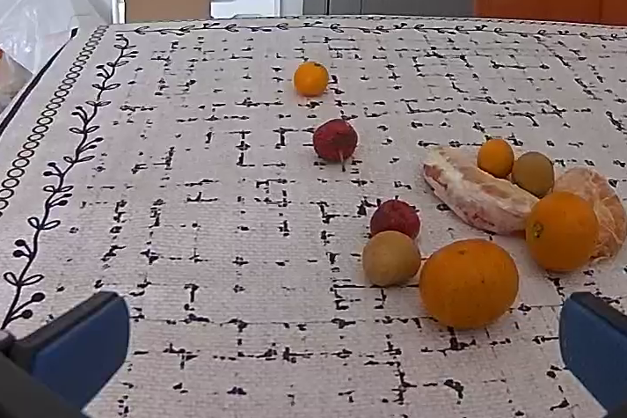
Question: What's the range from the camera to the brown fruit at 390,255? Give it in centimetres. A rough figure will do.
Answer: That's 30 centimetres.

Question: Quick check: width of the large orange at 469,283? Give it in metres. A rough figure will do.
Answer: Around 0.04 metres across.

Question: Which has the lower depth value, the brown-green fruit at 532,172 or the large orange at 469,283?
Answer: Pretty sure it's the large orange.

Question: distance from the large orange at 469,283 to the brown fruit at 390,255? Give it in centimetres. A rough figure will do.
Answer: roughly 4 centimetres

